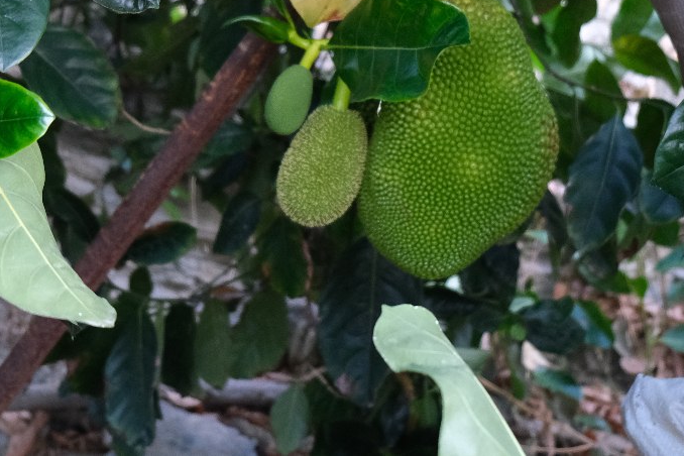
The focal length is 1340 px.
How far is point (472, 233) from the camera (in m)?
1.046
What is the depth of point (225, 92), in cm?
107.1
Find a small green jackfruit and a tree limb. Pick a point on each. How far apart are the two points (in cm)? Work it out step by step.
Small green jackfruit: pixel (460, 148), depth: about 102.6 cm
Tree limb: pixel (189, 142), depth: about 107.7 cm
Gap in the image plane: about 21.7 cm
Depth gap = 107.7 - 102.6 = 5.1 cm
Straight-line distance = sqrt(gap in the image plane^2 + depth gap^2) = sqrt(21.7^2 + 5.1^2) = 22.3 cm
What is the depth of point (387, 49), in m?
0.901
